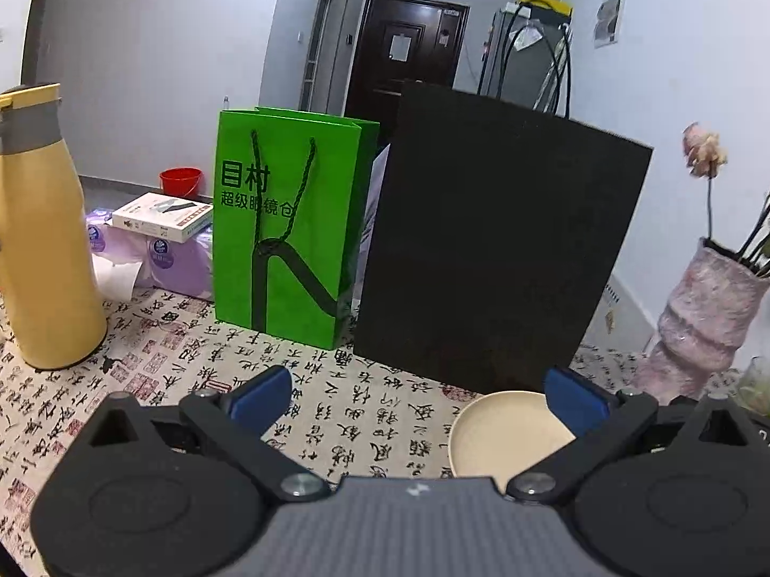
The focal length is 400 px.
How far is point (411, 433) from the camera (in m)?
0.409
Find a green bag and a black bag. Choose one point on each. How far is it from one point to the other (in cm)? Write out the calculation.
Green bag: at (289, 224), depth ~ 41.7 cm
Black bag: at (496, 256), depth ~ 41.4 cm
Difference across the image ~ 22.6 cm
Depth difference = 41.7 - 41.4 = 0.3 cm
Straight-line distance = sqrt(difference across the image**2 + depth difference**2) = sqrt(22.6**2 + 0.3**2) = 22.6 cm
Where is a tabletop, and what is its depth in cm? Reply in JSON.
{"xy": [156, 357], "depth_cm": 40.6}
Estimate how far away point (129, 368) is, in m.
0.375
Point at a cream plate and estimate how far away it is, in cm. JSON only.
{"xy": [504, 434], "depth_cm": 42.8}
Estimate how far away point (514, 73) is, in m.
2.710
